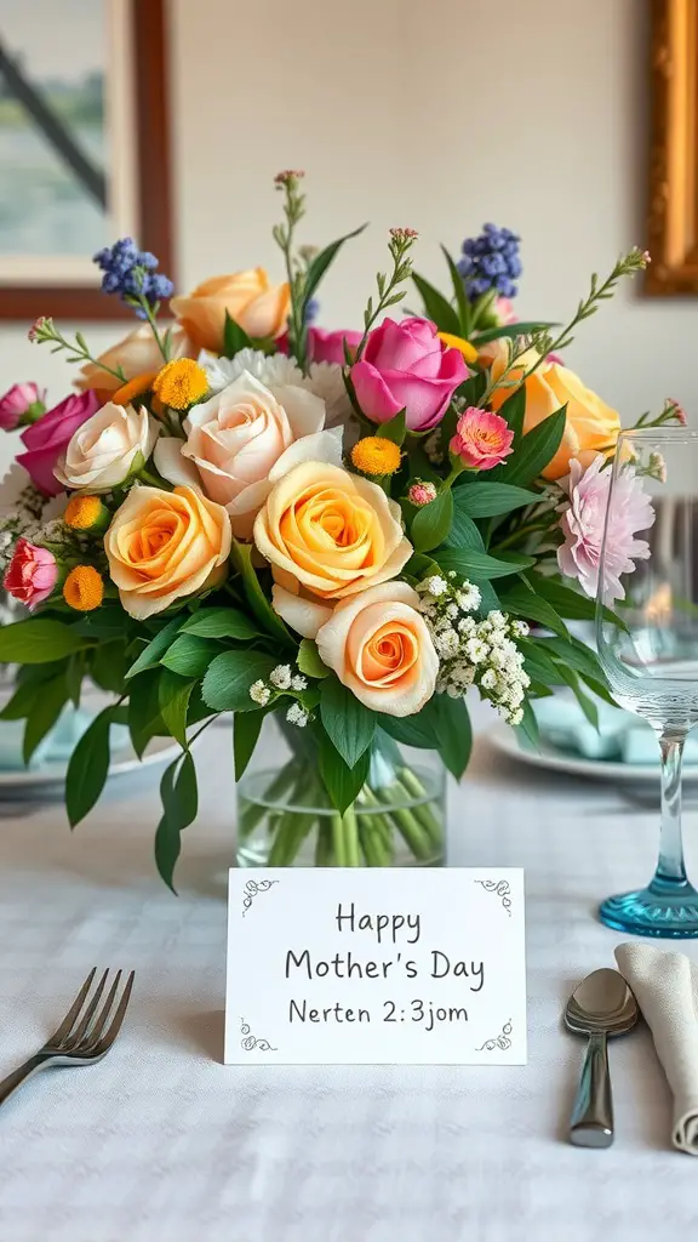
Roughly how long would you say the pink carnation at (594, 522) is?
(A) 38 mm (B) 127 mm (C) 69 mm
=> C
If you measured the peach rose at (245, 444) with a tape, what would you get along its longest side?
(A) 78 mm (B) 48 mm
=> A
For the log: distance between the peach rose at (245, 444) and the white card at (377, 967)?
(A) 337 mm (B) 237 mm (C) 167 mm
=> B
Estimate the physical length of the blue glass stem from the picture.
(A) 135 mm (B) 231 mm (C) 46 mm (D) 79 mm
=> D
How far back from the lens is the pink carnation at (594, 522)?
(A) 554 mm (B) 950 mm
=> B
